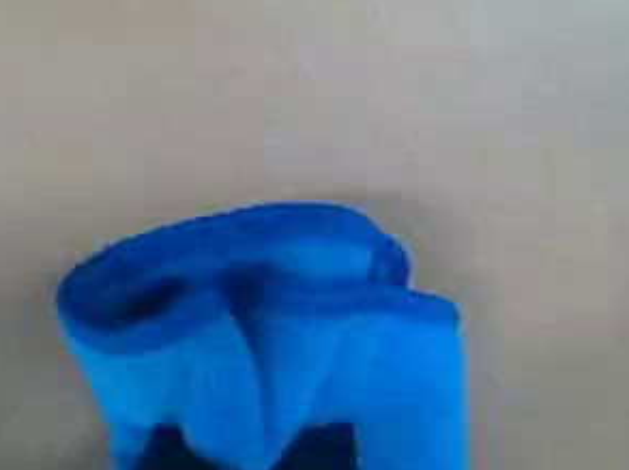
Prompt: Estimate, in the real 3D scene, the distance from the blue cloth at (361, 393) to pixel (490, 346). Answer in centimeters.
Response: ~5.3 centimeters

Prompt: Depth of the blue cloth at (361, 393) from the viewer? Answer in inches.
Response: ~5.6 inches

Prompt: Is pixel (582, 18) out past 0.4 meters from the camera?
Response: no

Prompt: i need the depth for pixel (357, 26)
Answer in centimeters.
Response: ~17.7 centimeters

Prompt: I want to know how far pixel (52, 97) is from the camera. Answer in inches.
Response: ~6.9 inches

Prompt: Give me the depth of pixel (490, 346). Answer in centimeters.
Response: ~18.6 centimeters

